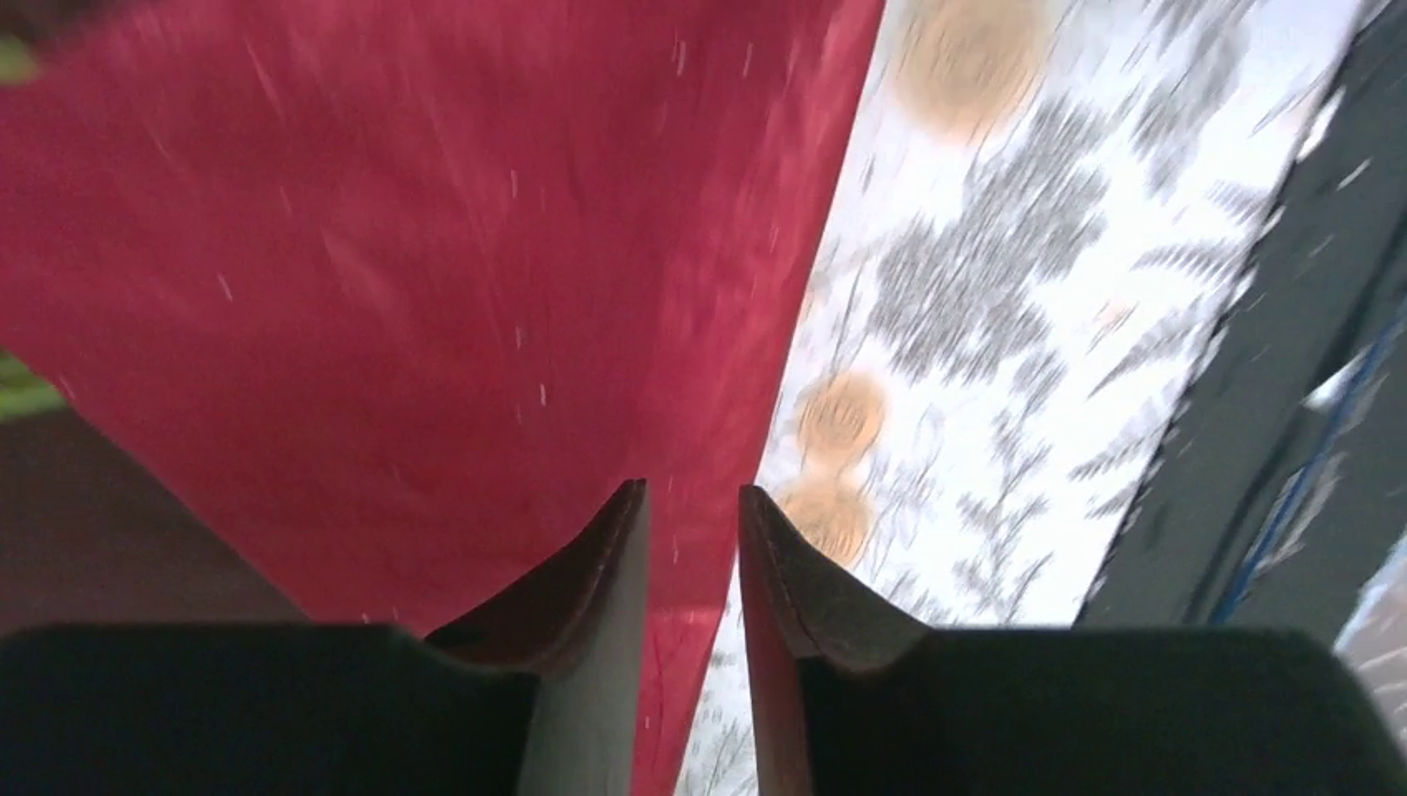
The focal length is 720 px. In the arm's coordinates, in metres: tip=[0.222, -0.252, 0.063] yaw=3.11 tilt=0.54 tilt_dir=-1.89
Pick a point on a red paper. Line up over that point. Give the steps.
Red paper: pixel (407, 232)
Where the gripper would land: (665, 402)
Offset right in the picture ~ -0.063 m
Offset up in the picture ~ 0.048 m
Picture right, in the arm's axes = (cos(yaw), sin(yaw)) = (cos(3.11), sin(3.11)) = (-1.000, 0.032)
Picture up, in the arm's axes = (-sin(yaw), cos(yaw)) = (-0.032, -1.000)
Move = offset right * picture right + offset up * picture up = -0.063 * (-1.000, 0.032) + 0.048 * (-0.032, -1.000) = (0.061, -0.050) m
New position = tip + move = (0.222, -0.252) + (0.061, -0.050) = (0.283, -0.302) m
Length of the move = sqrt(0.061**2 + (-0.050)**2) = 0.079 m
Lined up before moving (within 0.02 m)? 0.079 >= 0.02, so no
